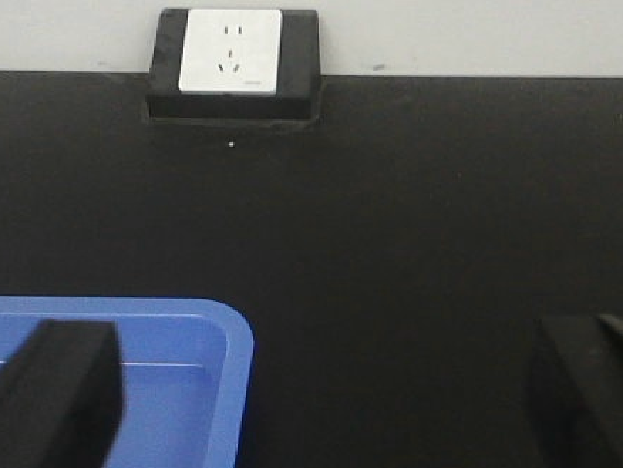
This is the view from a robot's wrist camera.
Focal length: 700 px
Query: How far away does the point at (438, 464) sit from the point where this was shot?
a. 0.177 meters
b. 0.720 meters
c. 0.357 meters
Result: c
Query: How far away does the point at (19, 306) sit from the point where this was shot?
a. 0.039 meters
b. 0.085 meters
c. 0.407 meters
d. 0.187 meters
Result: c
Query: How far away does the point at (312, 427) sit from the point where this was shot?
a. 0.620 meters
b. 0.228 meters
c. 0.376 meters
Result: c
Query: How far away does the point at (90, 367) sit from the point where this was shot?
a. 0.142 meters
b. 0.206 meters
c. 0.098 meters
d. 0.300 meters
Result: c
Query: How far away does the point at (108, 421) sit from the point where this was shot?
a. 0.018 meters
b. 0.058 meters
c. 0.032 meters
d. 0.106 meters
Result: d
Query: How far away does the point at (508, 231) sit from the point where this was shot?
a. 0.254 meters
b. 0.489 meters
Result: b
